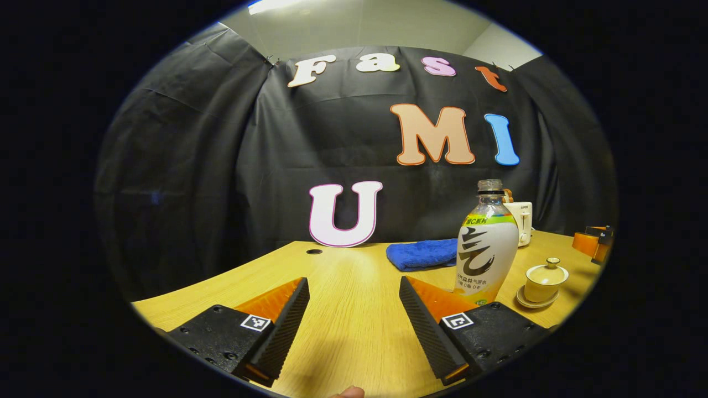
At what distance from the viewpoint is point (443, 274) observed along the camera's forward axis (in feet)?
1.147

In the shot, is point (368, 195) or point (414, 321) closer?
point (414, 321)

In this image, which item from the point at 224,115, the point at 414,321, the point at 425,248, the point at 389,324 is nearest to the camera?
the point at 414,321

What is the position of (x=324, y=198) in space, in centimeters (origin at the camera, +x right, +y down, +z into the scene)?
(-13.1, -1.6, 75.3)

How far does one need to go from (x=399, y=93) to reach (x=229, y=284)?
102.3 cm

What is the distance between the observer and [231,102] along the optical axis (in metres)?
0.565

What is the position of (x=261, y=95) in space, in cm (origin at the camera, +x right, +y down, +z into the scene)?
(-52.4, -67.6, 72.7)

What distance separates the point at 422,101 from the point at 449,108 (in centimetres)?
13.7

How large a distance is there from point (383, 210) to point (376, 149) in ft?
0.988

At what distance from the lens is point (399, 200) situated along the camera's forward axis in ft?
2.397

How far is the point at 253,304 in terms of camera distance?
0.084m

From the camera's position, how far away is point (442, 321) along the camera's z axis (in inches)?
2.49

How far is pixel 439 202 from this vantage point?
70.9 centimetres

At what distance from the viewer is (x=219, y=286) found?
24.5cm

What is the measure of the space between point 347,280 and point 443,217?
0.553 m

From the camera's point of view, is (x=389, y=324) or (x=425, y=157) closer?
(x=389, y=324)

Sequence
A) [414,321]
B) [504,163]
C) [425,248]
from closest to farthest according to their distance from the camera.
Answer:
[414,321], [425,248], [504,163]

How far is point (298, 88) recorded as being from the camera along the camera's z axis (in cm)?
76.5

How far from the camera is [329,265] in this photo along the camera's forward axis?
0.452 metres

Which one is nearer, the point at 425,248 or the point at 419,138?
the point at 425,248

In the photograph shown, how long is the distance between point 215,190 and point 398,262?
72.4cm

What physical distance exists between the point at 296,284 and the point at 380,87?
0.942 m

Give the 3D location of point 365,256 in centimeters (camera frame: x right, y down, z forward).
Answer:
(3.5, 19.8, 53.7)
